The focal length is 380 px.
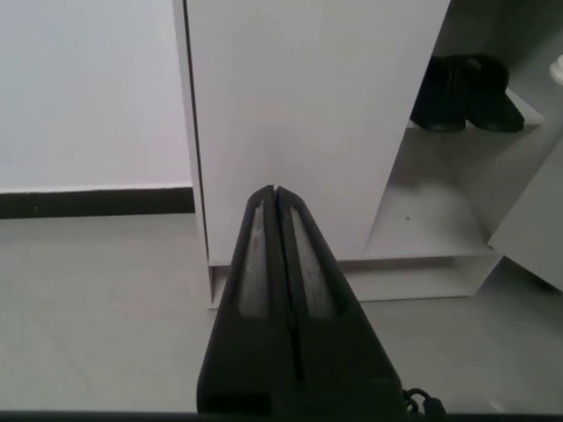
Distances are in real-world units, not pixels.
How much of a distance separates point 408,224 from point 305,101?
1.292 ft

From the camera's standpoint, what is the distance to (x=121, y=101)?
2.316 feet

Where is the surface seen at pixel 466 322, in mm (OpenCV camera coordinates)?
(351, 215, 768)

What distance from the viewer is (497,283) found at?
841mm

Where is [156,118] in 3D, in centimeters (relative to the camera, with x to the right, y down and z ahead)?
(-24.7, -18.2, 74.0)

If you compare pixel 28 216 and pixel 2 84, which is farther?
pixel 28 216

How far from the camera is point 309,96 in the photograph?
0.44 meters

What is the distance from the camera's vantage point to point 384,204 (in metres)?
0.77

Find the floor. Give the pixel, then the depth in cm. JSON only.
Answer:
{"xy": [46, 328], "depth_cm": 67.3}

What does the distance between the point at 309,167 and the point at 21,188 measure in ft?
2.23

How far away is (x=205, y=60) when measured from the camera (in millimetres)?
387

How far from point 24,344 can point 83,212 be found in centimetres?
31.5

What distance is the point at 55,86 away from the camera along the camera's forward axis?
66.8 centimetres

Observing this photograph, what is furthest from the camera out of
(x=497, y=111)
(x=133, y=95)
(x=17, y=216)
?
(x=17, y=216)

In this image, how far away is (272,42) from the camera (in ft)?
1.27

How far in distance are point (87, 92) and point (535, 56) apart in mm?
746

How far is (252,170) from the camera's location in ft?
1.62

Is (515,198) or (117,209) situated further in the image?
(117,209)
